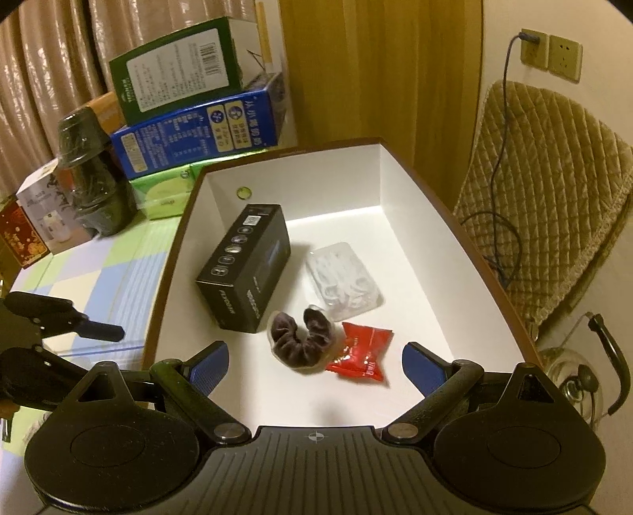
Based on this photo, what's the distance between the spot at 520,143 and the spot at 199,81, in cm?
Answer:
approx. 61.0 cm
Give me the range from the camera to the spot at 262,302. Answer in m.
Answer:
approx. 0.316 m
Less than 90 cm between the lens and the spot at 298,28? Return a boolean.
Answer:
true
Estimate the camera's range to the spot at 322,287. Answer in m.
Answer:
approx. 0.311 m
